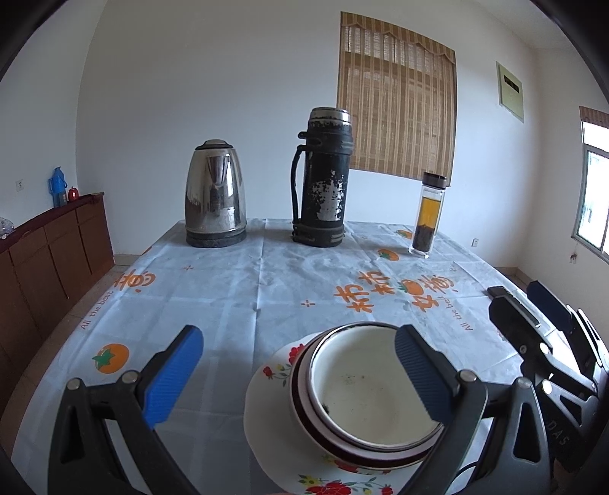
[request] Say the depth of the spot at pixel 149,130. Report lengths in centimeters.
[reply] 140.9
[request] Say the depth of the spot at pixel 226,383. Report lengths in centimeters.
[reply] 21.1
[request] Say the depth of the spot at pixel 482,194. Report lengths in centimeters.
[reply] 181.0
[request] Say the depth of the spot at pixel 423,389. Report lengths in centimeters.
[reply] 7.4
[request] Say the depth of the spot at pixel 178,205. Report lengths in centimeters.
[reply] 172.4
[request] Say the depth of the spot at pixel 438,367. Report lengths in centimeters.
[reply] 6.9
[request] The spot at pixel 312,181 — depth (centimeters)?
[reply] 50.4
